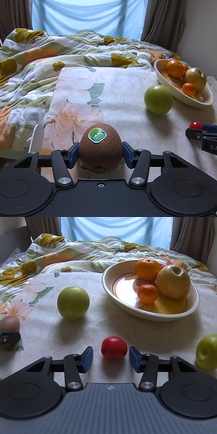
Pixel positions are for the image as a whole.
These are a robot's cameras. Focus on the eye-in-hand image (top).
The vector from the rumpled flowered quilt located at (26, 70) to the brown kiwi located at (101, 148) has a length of 68.5 cm.
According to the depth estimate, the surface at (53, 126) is 17.4 cm from the camera.
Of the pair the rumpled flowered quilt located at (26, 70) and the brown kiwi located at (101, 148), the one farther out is the rumpled flowered quilt.
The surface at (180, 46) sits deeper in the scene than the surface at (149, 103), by 95.2 cm.
